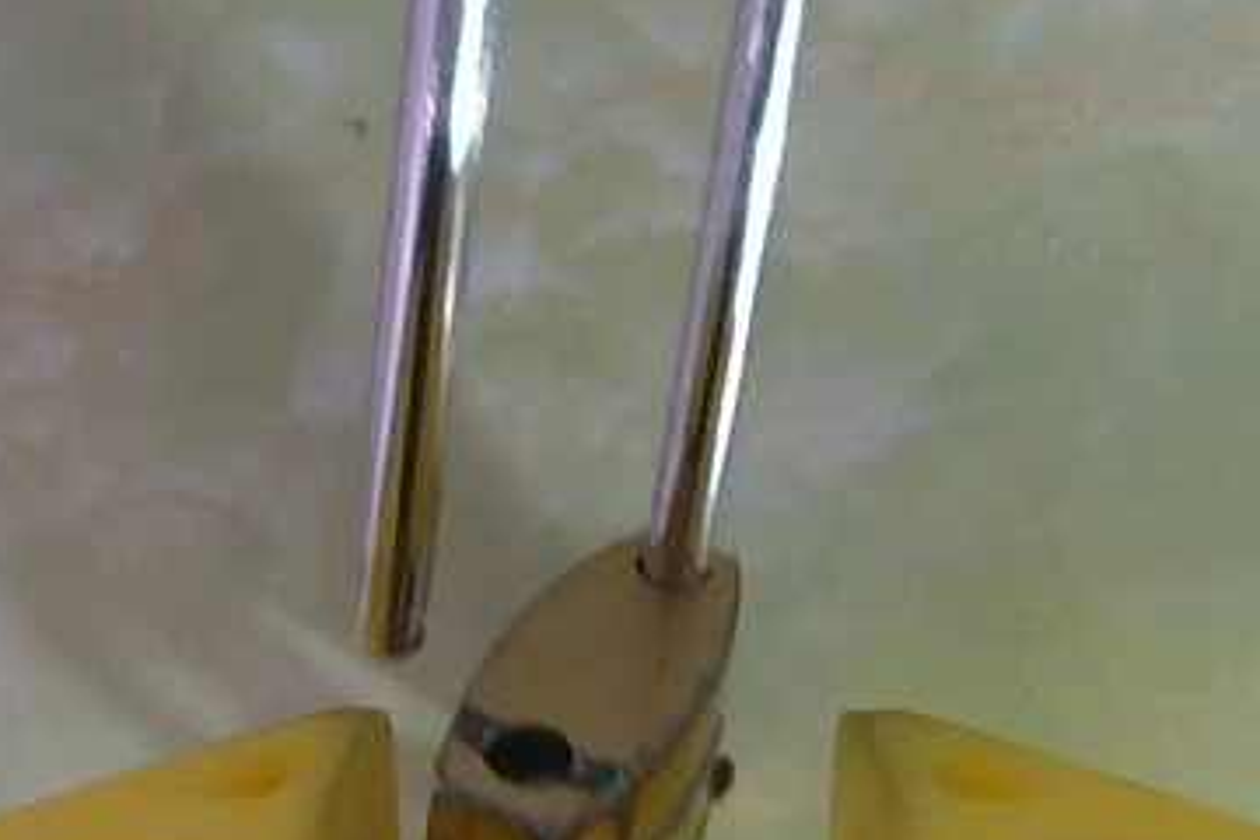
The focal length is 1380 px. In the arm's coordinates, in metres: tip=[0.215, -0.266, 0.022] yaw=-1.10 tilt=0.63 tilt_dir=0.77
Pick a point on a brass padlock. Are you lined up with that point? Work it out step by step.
Brass padlock: at (579, 733)
Spot straight below the gripper: (610, 694)
Offset right in the picture ≈ 0.003 m
Offset up in the picture ≈ 0.002 m
Picture right, in the arm's axes = (cos(yaw), sin(yaw)) = (cos(-1.10), sin(-1.10)) = (0.454, -0.891)
Picture up, in the arm's axes = (-sin(yaw), cos(yaw)) = (0.891, 0.454)
Move = offset right * picture right + offset up * picture up = 0.003 * (0.454, -0.891) + 0.002 * (0.891, 0.454) = (0.003, -0.002) m
Goal = tip + move = (0.215, -0.266) + (0.003, -0.002) = (0.218, -0.268) m
Length of the move = sqrt(0.003^2 + (-0.002)^2) = 0.004 m
Lined up (within 0.02 m)? 0.004 < 0.02, so yes
